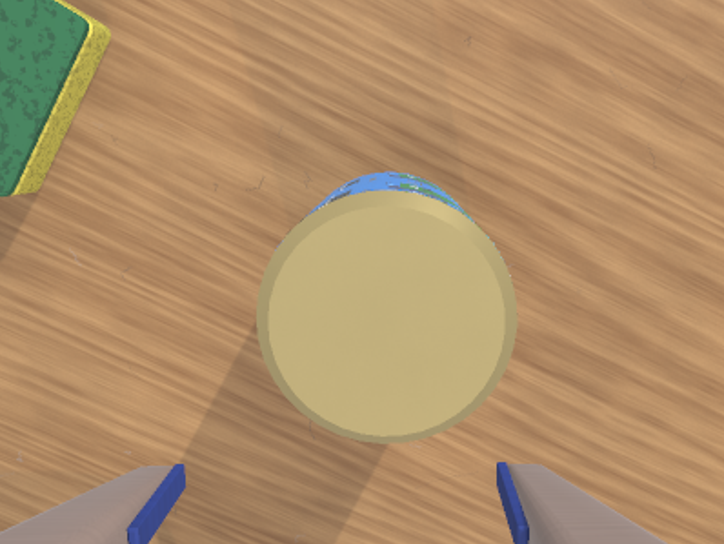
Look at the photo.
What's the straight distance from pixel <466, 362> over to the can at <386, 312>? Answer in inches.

Around 1.1 inches

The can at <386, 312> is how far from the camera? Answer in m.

Around 0.205 metres

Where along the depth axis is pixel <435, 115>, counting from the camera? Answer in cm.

Around 30.3 centimetres

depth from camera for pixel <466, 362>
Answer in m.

Around 0.207 metres

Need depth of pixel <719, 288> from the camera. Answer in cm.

Around 31.0 centimetres

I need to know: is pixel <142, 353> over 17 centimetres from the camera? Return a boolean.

True

